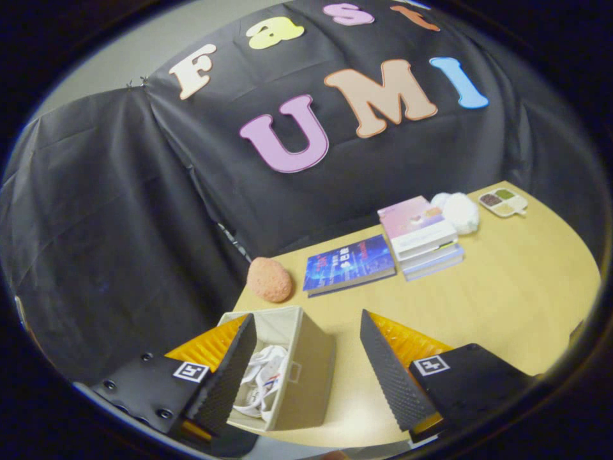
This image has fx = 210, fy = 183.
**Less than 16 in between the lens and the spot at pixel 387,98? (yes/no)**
No

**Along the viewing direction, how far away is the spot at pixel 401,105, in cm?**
62.3 cm.

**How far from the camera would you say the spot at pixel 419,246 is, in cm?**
It's about 45.7 cm away.

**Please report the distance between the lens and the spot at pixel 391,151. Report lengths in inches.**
I'd estimate 29.2 in.

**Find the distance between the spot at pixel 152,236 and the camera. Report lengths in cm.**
Approximately 68.3 cm.

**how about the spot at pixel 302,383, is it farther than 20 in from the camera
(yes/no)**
No

